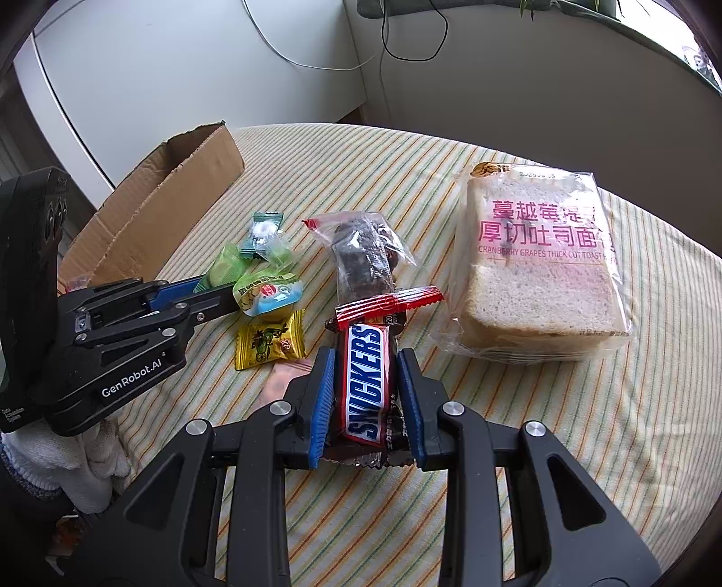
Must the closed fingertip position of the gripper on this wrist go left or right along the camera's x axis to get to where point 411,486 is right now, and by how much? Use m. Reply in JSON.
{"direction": "right", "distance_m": 0.020}

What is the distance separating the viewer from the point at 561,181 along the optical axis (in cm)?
11.9

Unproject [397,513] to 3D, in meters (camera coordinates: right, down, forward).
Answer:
(0.015, 0.097, 0.088)

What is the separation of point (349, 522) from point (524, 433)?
0.277ft

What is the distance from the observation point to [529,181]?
0.13m

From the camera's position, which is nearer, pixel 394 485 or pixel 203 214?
pixel 394 485

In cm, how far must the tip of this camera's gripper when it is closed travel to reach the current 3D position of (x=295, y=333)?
3.9

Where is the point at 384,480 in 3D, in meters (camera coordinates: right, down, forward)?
(0.009, 0.084, 0.098)

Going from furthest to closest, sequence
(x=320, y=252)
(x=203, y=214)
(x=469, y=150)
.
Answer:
(x=203, y=214)
(x=469, y=150)
(x=320, y=252)

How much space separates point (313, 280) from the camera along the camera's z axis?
16.6 cm

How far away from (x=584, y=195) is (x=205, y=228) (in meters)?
0.29

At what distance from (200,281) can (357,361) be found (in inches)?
4.73

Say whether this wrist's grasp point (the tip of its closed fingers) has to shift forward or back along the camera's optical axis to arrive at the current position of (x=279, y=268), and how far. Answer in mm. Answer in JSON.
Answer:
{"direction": "forward", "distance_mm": 36}

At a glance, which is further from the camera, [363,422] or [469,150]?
[469,150]

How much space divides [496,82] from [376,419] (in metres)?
0.60

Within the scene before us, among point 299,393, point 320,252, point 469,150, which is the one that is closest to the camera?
point 299,393

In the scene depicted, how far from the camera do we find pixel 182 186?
0.649ft

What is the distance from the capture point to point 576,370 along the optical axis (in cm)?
10.5

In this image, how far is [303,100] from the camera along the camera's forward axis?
18.54 inches

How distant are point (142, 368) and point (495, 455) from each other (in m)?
0.13

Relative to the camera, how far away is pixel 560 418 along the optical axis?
0.10 metres

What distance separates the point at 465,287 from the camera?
0.11 metres

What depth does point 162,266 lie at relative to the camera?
20.7 cm

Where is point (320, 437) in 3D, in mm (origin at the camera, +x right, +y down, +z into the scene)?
(-13, 45, 73)

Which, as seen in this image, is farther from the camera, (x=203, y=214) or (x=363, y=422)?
(x=203, y=214)

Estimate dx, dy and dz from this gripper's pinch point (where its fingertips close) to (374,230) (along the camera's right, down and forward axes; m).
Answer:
(0.005, -0.064, 0.008)

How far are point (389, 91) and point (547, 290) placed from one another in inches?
25.59
